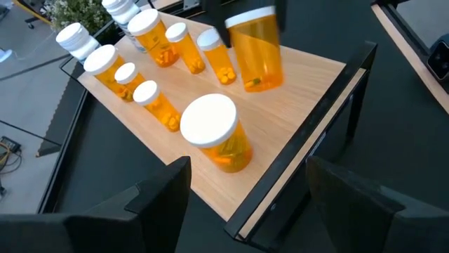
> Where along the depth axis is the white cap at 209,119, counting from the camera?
16.9cm
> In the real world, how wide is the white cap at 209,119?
4.5cm
